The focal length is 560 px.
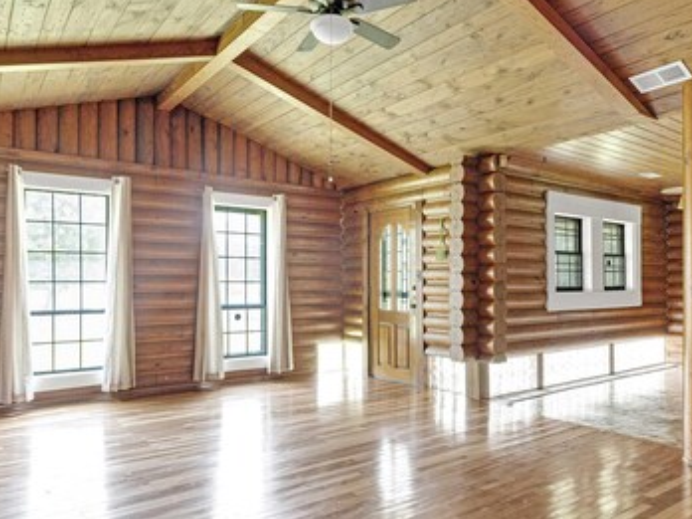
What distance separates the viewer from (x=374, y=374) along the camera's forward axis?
8103 millimetres

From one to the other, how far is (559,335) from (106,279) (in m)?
5.88

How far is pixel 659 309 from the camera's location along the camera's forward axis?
9096 mm

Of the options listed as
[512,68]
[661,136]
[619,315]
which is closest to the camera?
[512,68]

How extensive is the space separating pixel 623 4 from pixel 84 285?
6349 mm

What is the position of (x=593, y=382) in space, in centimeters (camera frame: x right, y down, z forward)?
(353, 176, 760)

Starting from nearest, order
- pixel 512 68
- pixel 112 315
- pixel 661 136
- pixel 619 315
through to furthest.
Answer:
1. pixel 512 68
2. pixel 661 136
3. pixel 112 315
4. pixel 619 315

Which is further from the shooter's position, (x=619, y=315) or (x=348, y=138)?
(x=619, y=315)

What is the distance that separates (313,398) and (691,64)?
16.4 feet

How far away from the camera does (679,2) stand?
3.46 m

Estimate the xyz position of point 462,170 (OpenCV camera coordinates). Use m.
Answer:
(1.40, -1.05, 6.61)

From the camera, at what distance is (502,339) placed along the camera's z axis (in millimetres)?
6554

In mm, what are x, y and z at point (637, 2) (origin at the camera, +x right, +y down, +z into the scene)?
(1920, -1678, 3596)

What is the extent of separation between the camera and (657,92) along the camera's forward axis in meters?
4.41

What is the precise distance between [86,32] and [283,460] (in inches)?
149

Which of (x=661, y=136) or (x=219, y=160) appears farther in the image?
(x=219, y=160)

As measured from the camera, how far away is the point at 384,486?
3.70 m

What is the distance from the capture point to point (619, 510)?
10.4 ft

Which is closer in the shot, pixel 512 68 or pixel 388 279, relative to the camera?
pixel 512 68

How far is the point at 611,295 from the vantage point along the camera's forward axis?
27.0ft

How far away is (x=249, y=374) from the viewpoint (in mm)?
7920

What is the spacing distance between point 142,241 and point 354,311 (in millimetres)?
3070

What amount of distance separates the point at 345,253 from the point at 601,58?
5140 mm
